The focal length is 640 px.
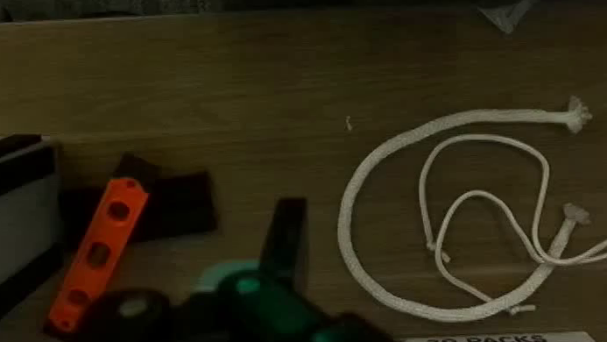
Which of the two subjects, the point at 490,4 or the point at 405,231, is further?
the point at 405,231

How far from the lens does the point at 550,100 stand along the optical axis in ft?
2.136

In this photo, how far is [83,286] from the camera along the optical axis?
71.2 centimetres

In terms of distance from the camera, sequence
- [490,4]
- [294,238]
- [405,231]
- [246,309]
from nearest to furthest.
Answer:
[246,309] < [294,238] < [490,4] < [405,231]

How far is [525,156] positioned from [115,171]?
1.392ft

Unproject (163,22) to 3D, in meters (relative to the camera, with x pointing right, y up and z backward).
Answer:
(-0.144, 0.154, -0.674)

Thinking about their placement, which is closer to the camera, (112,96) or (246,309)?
(246,309)

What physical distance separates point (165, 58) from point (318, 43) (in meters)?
0.161

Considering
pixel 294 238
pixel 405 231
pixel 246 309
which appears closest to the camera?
pixel 246 309

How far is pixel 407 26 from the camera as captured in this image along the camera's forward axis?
0.650 meters

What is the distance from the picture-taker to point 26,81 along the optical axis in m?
0.698

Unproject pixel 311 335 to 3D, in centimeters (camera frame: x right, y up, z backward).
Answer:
(0.1, -2.4, -9.5)

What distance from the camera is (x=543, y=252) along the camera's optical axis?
685mm

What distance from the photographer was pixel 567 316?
0.701 m

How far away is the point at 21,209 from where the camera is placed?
0.628 m

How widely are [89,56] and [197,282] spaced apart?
0.878ft

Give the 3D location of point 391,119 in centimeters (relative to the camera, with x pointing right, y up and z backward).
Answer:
(9.4, 5.4, -67.2)

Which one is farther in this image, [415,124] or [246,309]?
[415,124]

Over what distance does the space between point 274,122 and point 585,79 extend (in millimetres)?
329

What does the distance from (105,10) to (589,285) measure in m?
1.166

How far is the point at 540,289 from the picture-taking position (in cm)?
69.8

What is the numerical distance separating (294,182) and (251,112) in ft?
0.288

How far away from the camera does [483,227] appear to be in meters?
0.688
